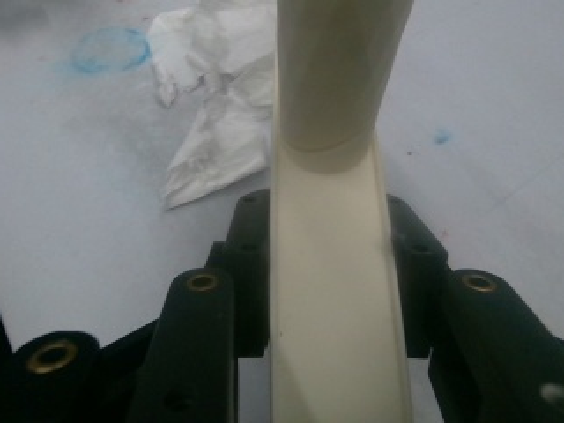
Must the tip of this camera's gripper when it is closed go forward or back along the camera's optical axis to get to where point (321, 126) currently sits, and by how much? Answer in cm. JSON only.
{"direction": "back", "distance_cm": 2.1}

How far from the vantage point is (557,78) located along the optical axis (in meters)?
0.24

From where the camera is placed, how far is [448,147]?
209mm

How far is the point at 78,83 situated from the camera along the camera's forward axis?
8.99 inches

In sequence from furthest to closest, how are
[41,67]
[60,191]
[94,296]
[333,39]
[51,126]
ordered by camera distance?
[41,67]
[51,126]
[60,191]
[94,296]
[333,39]

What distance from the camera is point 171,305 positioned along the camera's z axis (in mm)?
66

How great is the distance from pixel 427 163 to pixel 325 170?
0.417 ft

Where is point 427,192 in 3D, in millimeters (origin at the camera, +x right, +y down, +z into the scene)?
(74, -9, 194)

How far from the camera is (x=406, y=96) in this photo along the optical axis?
0.23 metres

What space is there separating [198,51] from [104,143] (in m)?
0.09

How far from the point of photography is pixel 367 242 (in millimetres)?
85

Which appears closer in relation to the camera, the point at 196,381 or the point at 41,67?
the point at 196,381

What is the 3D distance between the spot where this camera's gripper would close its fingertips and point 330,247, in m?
0.03

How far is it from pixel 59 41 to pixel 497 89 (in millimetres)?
279

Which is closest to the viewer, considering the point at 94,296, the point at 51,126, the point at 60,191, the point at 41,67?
the point at 94,296

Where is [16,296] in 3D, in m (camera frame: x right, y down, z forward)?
(-0.115, 0.037, 0.166)

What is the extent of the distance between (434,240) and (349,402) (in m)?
0.04

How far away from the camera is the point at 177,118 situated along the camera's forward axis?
0.21m

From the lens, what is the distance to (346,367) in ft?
0.23

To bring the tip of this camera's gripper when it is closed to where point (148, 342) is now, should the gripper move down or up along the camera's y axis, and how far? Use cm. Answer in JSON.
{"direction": "down", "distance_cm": 1.7}

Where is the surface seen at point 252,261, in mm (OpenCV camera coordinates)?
(-6, 10, 80)

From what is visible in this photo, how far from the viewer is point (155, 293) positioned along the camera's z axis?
16.8 cm

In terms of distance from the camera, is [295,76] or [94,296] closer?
[295,76]

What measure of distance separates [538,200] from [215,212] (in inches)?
6.45

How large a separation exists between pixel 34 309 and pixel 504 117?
0.26m

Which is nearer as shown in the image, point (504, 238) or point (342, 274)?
point (342, 274)

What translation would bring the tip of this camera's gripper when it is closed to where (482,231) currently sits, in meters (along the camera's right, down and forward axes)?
(0.087, 0.003, 0.072)
